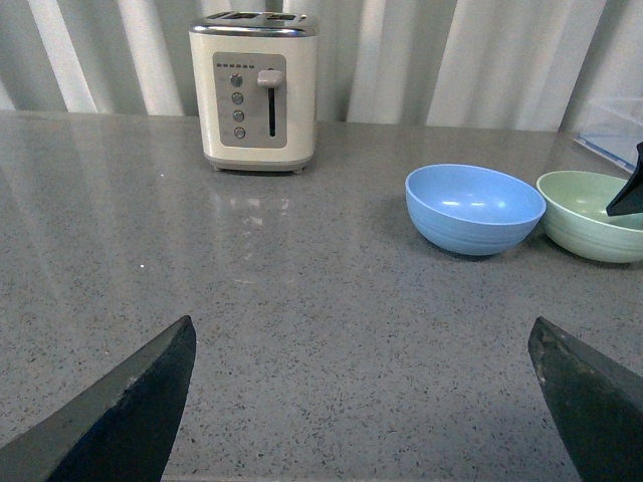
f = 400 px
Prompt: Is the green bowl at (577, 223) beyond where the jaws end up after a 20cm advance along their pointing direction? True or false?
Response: True.

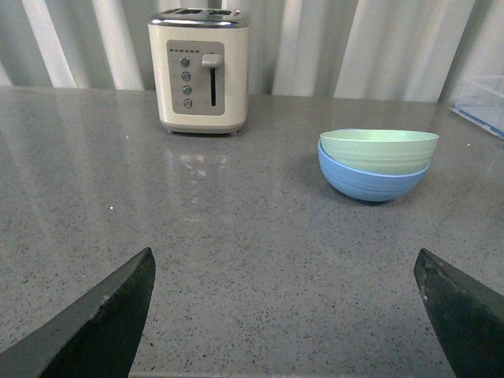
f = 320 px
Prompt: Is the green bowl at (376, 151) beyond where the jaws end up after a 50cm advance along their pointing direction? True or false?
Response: False.

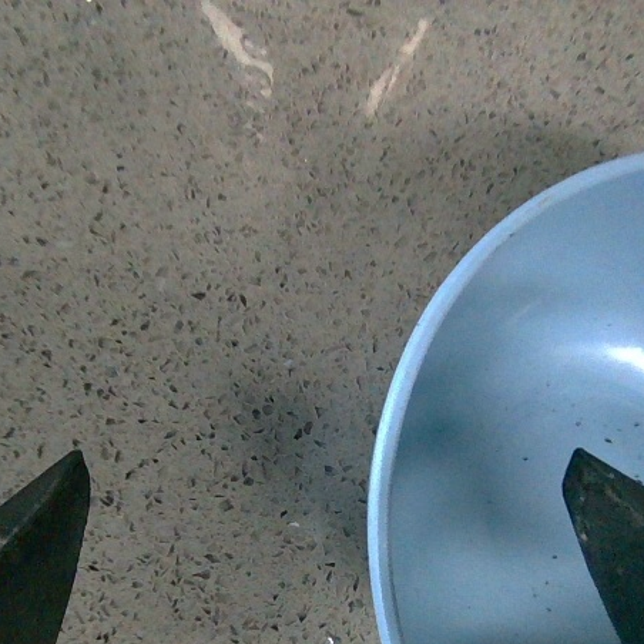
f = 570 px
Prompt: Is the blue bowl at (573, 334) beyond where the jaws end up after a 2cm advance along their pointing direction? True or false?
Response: True.

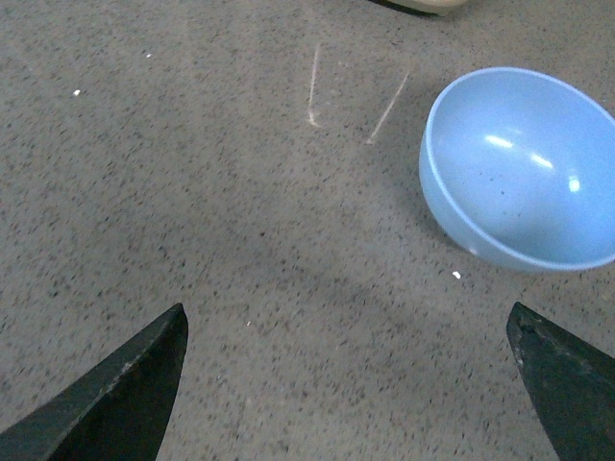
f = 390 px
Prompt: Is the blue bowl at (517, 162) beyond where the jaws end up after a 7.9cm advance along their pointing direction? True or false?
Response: True.

